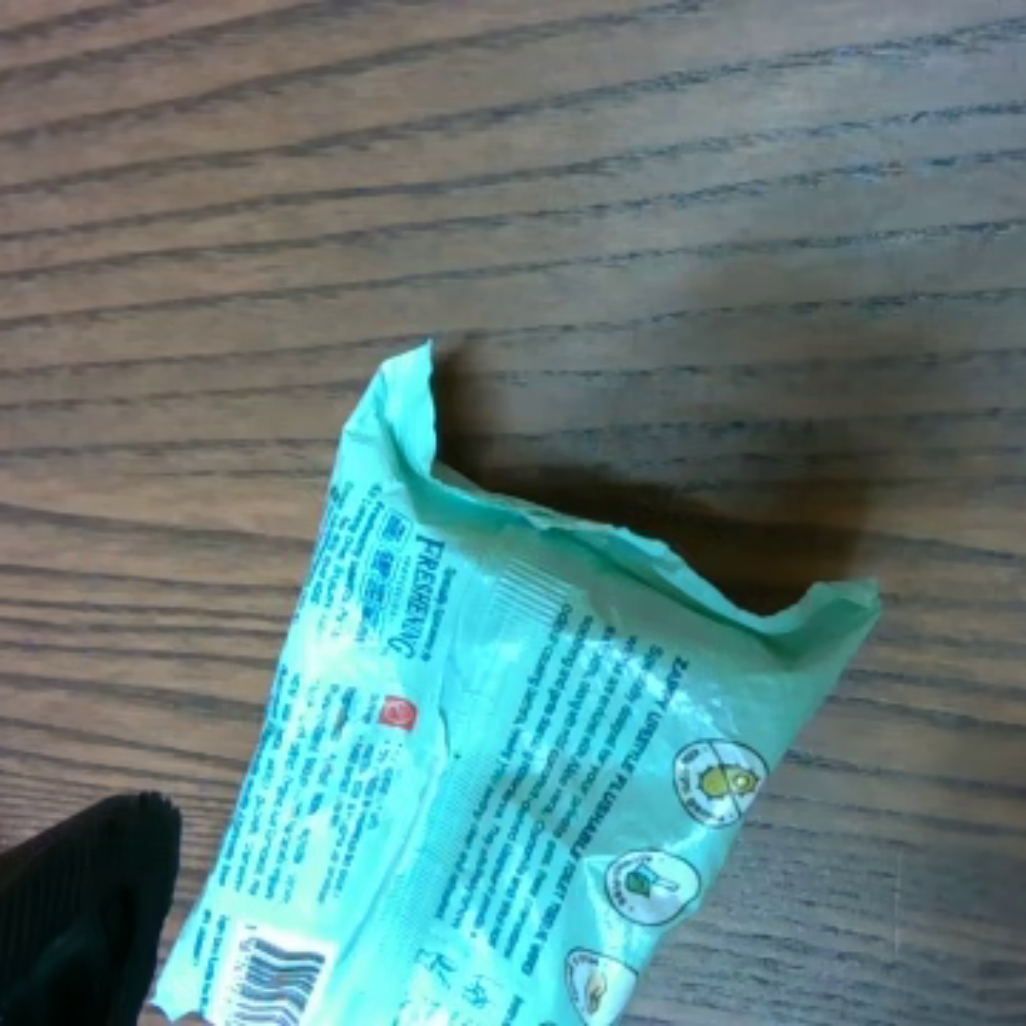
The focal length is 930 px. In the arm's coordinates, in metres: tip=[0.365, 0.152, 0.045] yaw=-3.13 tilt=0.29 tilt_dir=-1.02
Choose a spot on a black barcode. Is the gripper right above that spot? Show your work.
Black barcode: at (275, 981)
Spot straight below the gripper: (650, 750)
Gap right in the image ~ -0.063 m
Gap up in the image ~ -0.050 m
Image right, in the arm's axes = (cos(yaw), sin(yaw)) = (cos(-3.13), sin(-3.13)) = (-1.000, -0.012)
Image up, in the arm's axes = (-sin(yaw), cos(yaw)) = (0.012, -1.000)
Move = gap right * image right + gap up * image up = -0.063 * (-1.000, -0.012) + (-0.050) * (0.012, -1.000) = (0.062, 0.051) m
Target = tip + move = (0.365, 0.152) + (0.062, 0.051) = (0.427, 0.203) m
Length of the move = sqrt(0.062**2 + 0.051**2) = 0.080 m
Lined up (within 0.02 m)? 0.080 >= 0.02, so no
